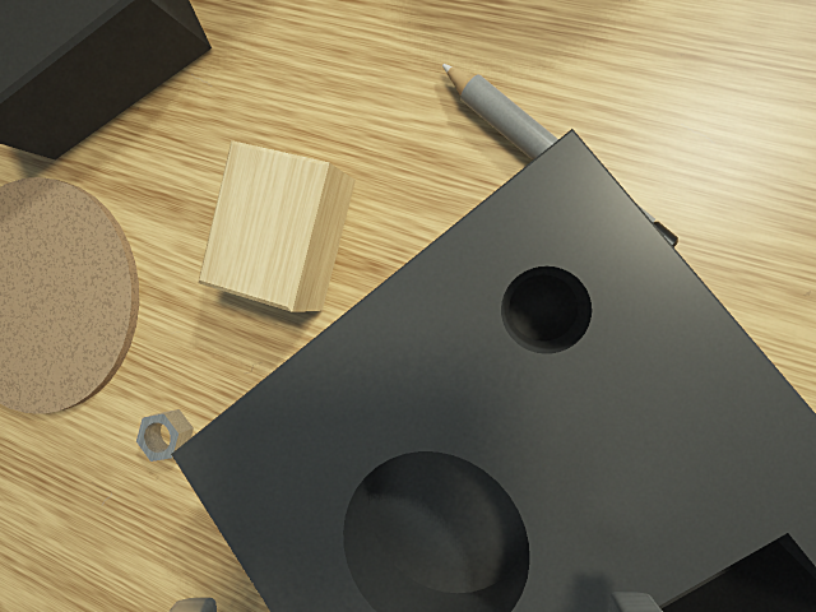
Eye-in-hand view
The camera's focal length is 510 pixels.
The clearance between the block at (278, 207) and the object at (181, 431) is 5.2 cm.
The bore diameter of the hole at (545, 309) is 1.8 cm.
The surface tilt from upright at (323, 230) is 0°.
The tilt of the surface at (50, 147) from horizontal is 90°.
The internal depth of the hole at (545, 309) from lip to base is 3.5 cm.
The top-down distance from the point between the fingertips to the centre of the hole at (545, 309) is 5.6 cm.
